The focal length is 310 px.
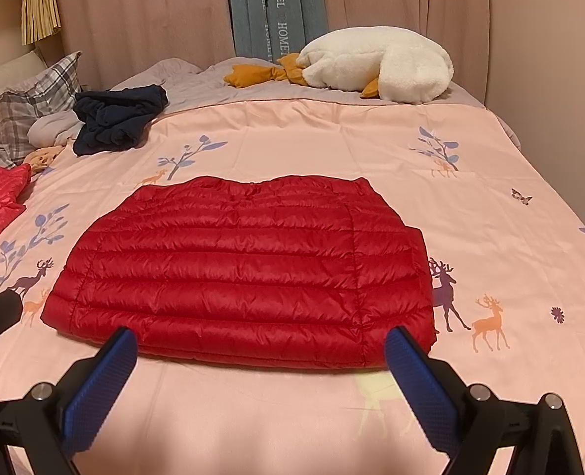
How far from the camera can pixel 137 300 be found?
0.269m

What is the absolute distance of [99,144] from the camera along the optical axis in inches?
29.18

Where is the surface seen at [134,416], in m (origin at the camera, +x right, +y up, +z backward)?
(-0.148, -0.174, -0.228)

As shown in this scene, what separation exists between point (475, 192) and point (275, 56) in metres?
1.230

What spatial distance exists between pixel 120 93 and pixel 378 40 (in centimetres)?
78.2

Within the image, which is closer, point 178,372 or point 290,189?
point 178,372

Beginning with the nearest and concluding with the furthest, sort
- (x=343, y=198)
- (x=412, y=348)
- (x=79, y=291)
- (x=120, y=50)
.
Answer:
(x=412, y=348)
(x=79, y=291)
(x=343, y=198)
(x=120, y=50)

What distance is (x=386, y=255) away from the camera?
0.308 meters

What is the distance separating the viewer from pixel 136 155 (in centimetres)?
72.5

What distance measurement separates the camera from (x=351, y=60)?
780 mm

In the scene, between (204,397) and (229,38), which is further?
(229,38)

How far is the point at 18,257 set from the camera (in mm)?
416

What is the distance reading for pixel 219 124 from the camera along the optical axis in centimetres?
77.5

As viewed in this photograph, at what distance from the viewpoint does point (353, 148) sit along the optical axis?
65.3 cm

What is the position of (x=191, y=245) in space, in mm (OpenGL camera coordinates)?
(-104, -8, -301)

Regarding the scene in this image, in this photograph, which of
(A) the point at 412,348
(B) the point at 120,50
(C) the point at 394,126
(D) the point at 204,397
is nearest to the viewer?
(A) the point at 412,348

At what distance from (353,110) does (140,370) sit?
746 mm

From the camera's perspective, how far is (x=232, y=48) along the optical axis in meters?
1.270

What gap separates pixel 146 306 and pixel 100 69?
169.6cm

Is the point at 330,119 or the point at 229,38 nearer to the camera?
the point at 330,119

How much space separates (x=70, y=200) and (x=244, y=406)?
0.627 m

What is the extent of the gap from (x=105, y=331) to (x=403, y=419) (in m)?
0.302

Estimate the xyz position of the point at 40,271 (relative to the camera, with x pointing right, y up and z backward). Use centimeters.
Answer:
(-42.5, -5.8, -38.7)
